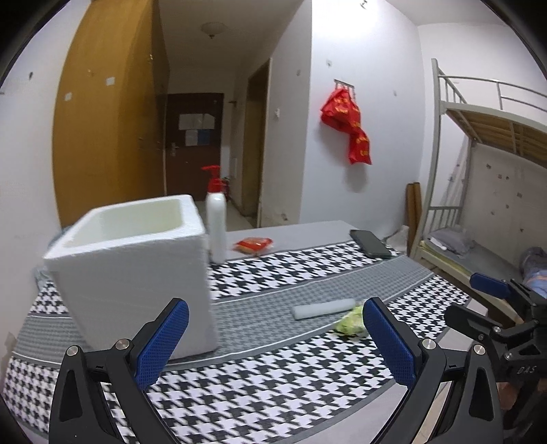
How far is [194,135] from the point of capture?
3.249 metres

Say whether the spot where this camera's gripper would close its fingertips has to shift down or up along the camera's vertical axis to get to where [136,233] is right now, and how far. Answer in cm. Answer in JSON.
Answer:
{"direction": "up", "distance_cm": 4.1}

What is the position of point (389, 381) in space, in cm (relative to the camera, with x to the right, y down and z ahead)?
(14.3, 18.0, 18.9)

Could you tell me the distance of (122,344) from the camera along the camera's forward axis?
60 mm

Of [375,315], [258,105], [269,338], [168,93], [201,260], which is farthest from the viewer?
[168,93]

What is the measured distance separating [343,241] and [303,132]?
110.0cm

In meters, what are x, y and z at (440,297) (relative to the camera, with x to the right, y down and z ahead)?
(0.356, 0.129, 0.337)

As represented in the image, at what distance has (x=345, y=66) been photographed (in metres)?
1.178

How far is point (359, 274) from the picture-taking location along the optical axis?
0.425 meters

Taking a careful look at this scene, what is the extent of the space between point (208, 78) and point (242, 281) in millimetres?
4039

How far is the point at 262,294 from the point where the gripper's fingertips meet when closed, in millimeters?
232

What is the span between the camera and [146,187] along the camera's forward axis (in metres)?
1.920

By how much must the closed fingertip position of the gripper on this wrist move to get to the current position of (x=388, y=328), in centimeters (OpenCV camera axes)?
(5.1, 0.6, -5.2)

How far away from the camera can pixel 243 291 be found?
0.356 metres

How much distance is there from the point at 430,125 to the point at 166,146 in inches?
157.69

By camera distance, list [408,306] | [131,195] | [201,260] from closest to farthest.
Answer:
[201,260] < [408,306] < [131,195]

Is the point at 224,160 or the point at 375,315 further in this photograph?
the point at 224,160

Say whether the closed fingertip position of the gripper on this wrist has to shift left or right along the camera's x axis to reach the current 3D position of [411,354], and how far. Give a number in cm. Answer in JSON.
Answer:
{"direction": "right", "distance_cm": 5.3}

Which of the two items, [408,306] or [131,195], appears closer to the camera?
[408,306]

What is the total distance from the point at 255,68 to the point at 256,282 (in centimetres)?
283.5

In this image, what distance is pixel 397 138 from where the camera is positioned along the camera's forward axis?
5.407ft

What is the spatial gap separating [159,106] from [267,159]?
1.946 meters

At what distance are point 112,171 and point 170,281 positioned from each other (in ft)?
4.421

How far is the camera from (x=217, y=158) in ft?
11.780

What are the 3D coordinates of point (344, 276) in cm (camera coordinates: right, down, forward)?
(14.3, 8.0, 41.5)

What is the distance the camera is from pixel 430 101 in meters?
1.550

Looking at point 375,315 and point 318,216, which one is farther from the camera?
point 318,216
